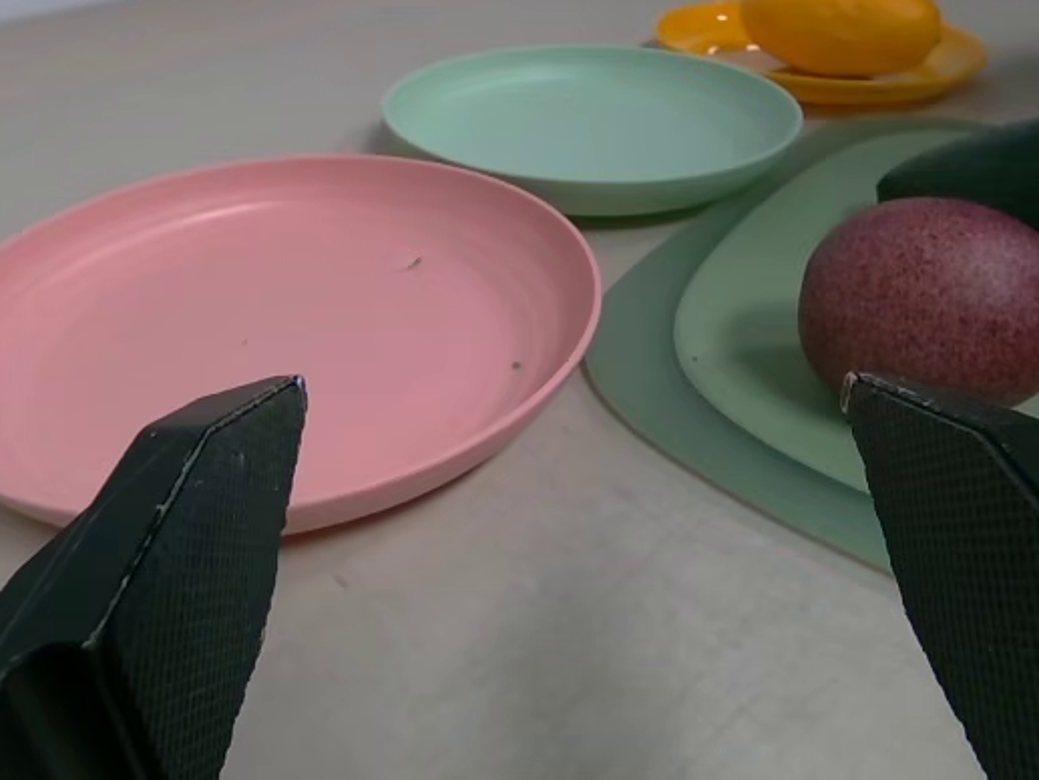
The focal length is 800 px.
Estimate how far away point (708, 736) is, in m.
0.142
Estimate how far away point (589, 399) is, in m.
0.223
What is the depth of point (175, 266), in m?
0.279
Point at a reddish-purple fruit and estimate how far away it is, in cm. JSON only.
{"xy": [927, 290], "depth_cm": 18.2}
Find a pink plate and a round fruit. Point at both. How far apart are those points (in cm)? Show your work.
Pink plate: pixel (427, 290), depth ≈ 26.6 cm
Round fruit: pixel (847, 23), depth ≈ 43.4 cm
Offset in the image plane ≈ 26.7 cm
Depth offset = 43.4 − 26.6 = 16.8 cm
Distance = √(offset in the image plane² + depth offset²) = √(26.7² + 16.8²) = 31.5 cm
